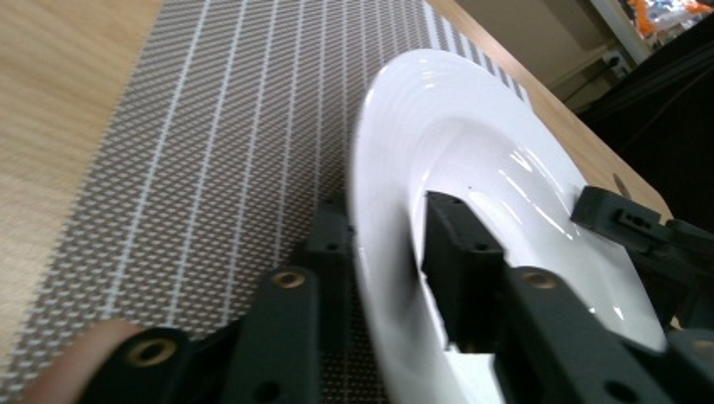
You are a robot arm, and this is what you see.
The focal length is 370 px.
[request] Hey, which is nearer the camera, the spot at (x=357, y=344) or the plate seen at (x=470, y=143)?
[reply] It's the spot at (x=357, y=344).
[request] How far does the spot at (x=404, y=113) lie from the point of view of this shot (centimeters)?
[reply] Depth: 12.9 cm.
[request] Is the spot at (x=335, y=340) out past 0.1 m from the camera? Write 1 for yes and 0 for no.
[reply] 0
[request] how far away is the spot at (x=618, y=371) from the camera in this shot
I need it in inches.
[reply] Somewhere near 1.9 in.
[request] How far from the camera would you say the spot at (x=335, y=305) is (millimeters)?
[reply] Roughly 76 mm.
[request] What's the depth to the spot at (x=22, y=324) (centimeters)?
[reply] It's about 7.0 cm away.
